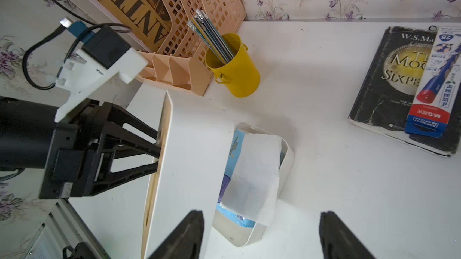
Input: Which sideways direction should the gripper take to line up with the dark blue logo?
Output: right
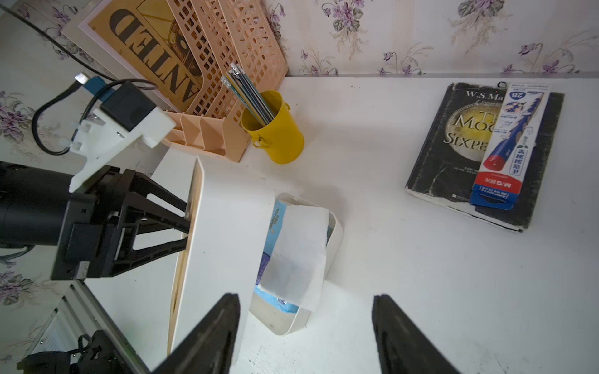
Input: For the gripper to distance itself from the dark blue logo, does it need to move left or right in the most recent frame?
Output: left
